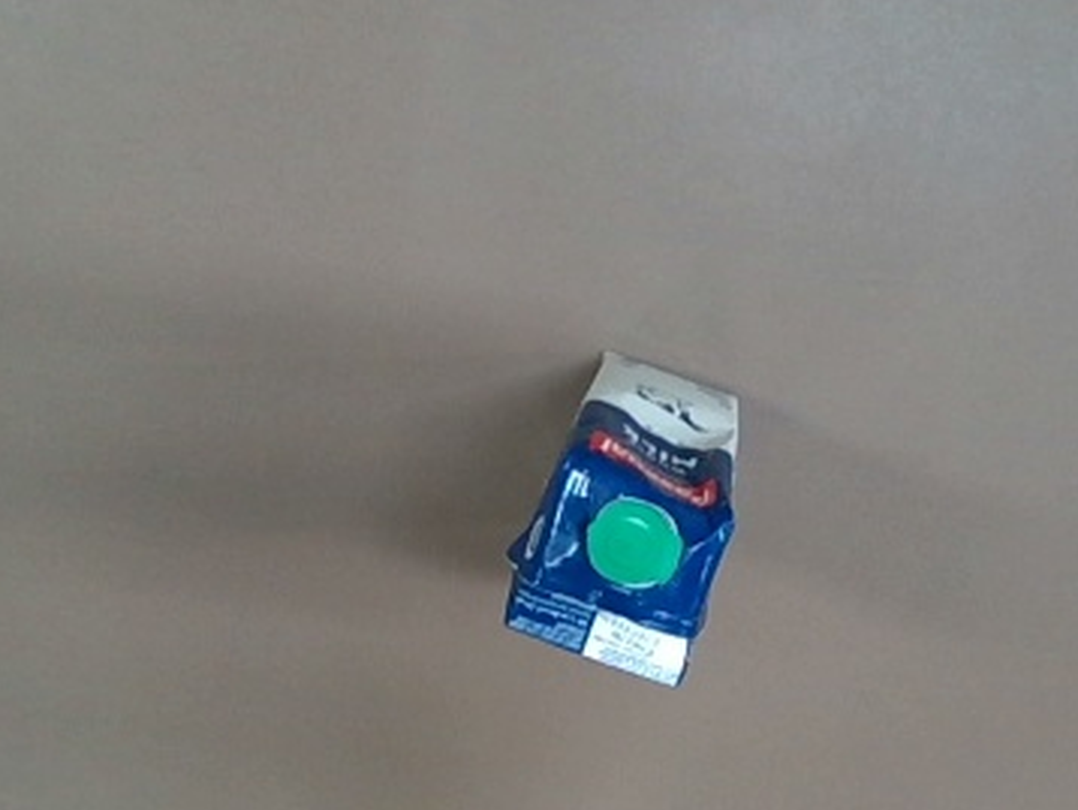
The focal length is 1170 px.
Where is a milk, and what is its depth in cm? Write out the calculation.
Pixel: (633, 552)
Edges: (546, 484), (725, 549)
Span in the image = √((725 - 546)² + (549 - 484)²) = 190 px
Actual span ≈ 7.2 cm
Depth = focal length · actual span / span in the image = 1170 · 7.2 / 190 = 44.3 cm
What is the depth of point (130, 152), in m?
0.605
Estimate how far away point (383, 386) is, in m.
0.631
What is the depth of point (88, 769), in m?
0.695
